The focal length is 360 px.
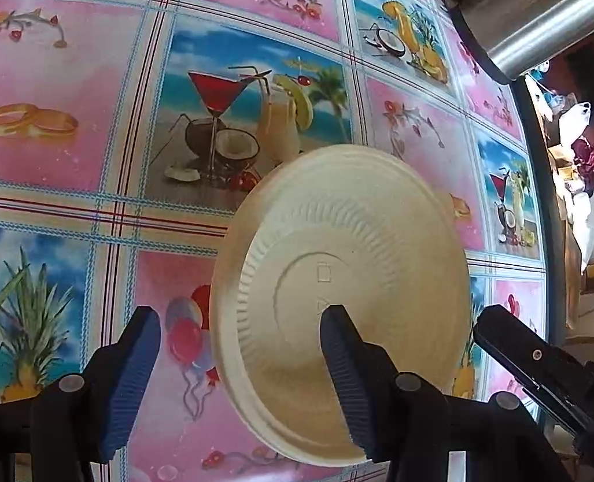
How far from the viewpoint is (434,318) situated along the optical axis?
0.625 ft

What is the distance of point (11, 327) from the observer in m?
0.116

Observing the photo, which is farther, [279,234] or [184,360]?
[279,234]

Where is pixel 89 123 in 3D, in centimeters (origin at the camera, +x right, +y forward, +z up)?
(-10.1, 14.7, 5.8)

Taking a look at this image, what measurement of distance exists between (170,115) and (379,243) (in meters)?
0.137

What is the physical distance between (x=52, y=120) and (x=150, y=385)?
13.7 cm

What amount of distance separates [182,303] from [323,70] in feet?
0.582

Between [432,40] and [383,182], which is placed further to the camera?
[432,40]

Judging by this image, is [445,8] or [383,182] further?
[445,8]

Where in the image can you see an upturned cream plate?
(345, 297)

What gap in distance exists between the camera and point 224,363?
0.377 ft

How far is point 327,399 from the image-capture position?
177 mm

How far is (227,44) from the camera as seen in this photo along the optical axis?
193mm

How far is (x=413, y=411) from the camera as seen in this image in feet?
0.232

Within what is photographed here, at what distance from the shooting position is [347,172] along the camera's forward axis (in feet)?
0.534

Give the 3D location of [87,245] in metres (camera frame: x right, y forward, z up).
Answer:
(-0.093, 0.139, -0.003)

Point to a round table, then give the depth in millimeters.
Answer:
(36, 188), 130 millimeters

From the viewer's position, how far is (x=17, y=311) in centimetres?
11.9

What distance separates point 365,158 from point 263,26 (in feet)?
0.421
